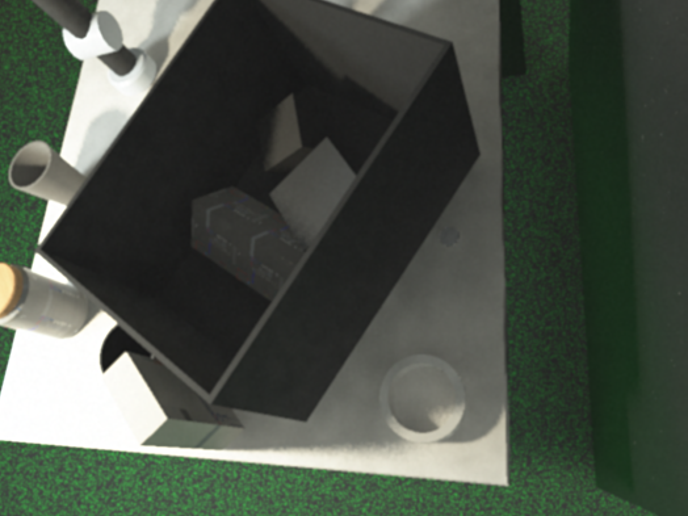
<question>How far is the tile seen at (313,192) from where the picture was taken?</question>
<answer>698 mm</answer>
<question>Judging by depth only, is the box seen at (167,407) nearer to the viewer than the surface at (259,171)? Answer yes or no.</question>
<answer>Yes</answer>
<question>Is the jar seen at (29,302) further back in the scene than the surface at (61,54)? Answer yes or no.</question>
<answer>No</answer>
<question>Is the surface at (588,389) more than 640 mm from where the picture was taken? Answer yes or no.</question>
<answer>Yes</answer>
